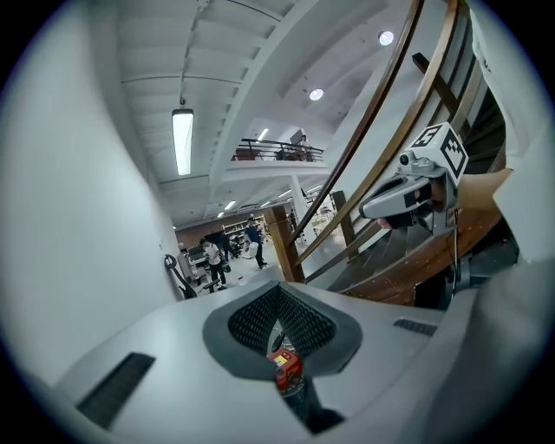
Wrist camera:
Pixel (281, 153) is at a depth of 462.5 centimeters.
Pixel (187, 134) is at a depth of 99.5 centimeters.
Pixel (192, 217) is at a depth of 529.2 centimeters.
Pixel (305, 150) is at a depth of 535.2 centimeters.
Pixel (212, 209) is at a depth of 499.8 centimeters.
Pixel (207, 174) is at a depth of 271.5 centimeters.
